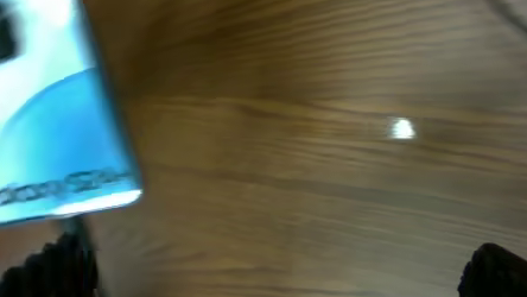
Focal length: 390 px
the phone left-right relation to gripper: Left
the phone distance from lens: 15.6cm
